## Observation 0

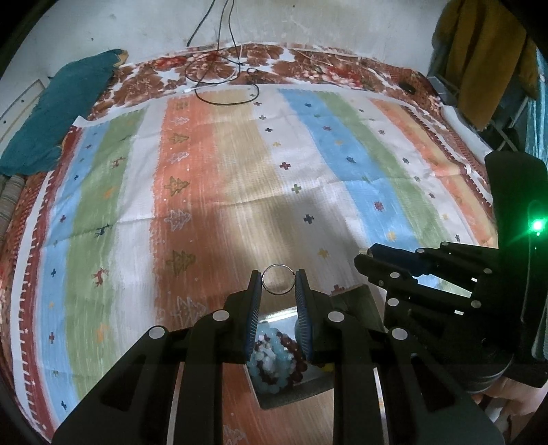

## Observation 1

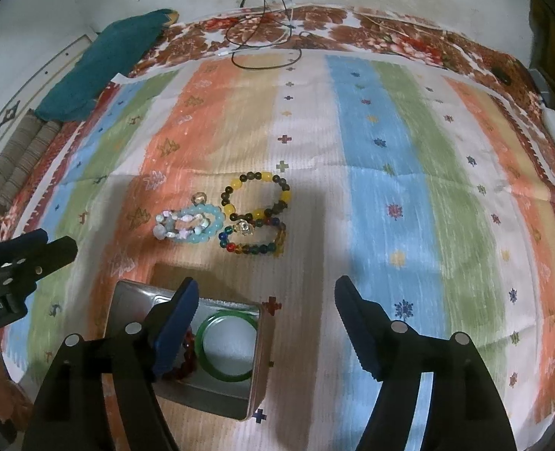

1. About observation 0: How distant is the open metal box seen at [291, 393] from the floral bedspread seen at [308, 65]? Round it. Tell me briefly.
Estimated: 93 cm.
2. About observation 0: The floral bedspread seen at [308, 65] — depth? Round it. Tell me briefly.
Depth: 64 cm.
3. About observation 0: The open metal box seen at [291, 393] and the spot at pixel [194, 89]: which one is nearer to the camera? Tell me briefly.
The open metal box seen at [291, 393] sits closer.
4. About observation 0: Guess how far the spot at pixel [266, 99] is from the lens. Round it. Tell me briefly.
Roughly 48 cm from the viewpoint.
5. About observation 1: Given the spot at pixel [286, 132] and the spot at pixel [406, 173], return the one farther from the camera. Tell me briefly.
The spot at pixel [286, 132], by depth.
